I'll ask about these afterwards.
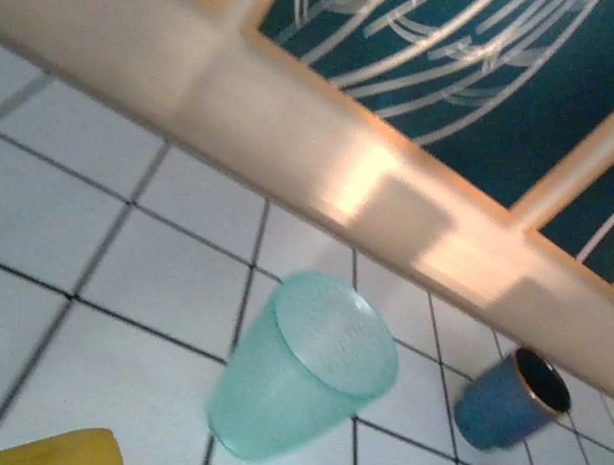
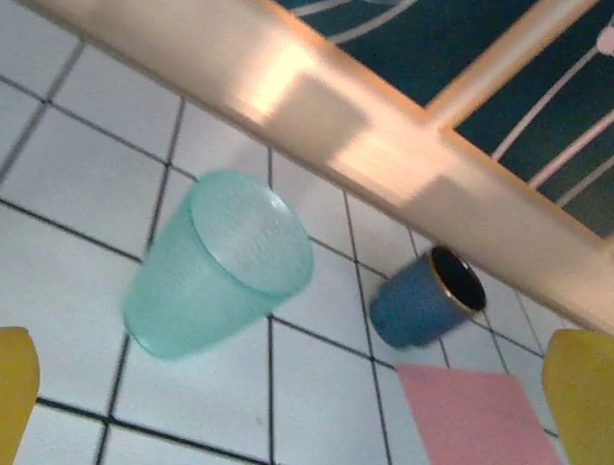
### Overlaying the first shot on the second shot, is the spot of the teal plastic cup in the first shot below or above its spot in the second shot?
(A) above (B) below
B

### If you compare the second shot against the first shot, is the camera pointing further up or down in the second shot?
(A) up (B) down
B

